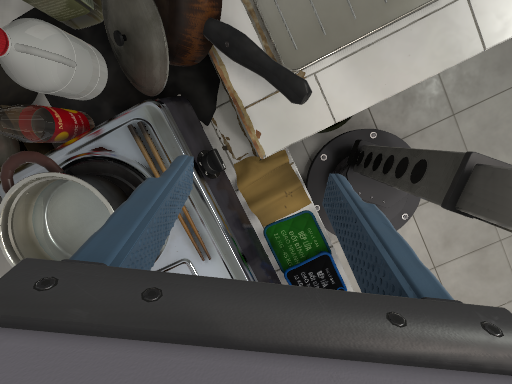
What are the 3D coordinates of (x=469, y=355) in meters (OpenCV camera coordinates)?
(0.047, 0.036, 0.065)

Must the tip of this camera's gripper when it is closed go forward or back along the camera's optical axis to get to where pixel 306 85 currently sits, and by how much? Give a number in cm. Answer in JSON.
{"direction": "forward", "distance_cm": 19.3}

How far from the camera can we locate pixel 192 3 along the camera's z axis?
40.0 centimetres

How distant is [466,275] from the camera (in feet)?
4.448

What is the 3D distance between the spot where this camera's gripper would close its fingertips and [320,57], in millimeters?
343

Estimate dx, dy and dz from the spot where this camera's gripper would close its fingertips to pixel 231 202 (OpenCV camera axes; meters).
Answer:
(-0.050, 0.028, 0.372)

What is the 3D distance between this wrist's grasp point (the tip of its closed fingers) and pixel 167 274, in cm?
13.7

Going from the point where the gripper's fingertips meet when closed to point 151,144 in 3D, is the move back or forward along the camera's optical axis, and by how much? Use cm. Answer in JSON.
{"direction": "forward", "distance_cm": 30.1}

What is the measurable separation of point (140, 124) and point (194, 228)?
20.0 cm

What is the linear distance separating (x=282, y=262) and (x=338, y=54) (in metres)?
0.410

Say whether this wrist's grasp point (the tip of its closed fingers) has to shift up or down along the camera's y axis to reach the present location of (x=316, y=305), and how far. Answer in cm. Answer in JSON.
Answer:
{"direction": "down", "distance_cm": 3.5}

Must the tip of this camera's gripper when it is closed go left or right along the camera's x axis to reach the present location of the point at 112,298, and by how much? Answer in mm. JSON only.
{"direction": "left", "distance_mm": 35}

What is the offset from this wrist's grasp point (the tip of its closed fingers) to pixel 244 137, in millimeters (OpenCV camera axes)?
(-26, -101, 393)

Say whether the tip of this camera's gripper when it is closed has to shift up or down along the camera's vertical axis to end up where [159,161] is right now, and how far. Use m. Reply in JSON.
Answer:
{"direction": "up", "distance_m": 0.045}

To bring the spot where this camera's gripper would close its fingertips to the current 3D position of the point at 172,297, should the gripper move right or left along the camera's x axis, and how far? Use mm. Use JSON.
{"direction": "left", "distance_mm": 22}

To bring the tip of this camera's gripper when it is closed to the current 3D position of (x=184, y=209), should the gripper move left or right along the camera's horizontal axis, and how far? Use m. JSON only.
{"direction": "left", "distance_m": 0.129}

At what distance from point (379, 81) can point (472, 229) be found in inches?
46.49

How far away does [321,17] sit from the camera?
459mm

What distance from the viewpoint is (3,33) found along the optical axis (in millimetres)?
395

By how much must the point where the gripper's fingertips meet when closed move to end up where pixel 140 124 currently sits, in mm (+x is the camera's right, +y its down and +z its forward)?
(-196, -105, 295)
